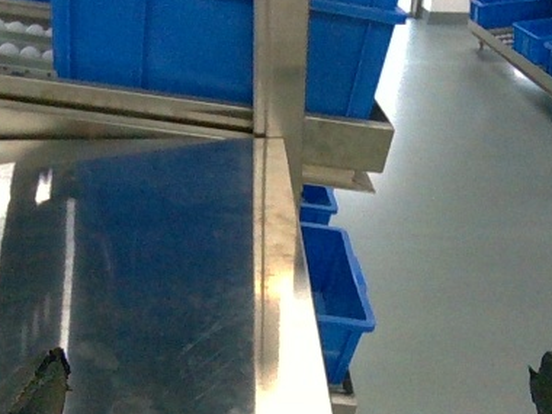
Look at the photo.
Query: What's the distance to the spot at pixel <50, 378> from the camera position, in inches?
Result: 3.7 in.
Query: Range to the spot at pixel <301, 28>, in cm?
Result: 68.9 cm.
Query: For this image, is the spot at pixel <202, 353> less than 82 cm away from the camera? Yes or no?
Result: Yes.
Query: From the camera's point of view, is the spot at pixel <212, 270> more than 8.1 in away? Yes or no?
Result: Yes.
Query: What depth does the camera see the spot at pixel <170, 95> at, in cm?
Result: 78.0 cm.
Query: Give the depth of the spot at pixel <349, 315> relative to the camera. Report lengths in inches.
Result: 46.1 in.
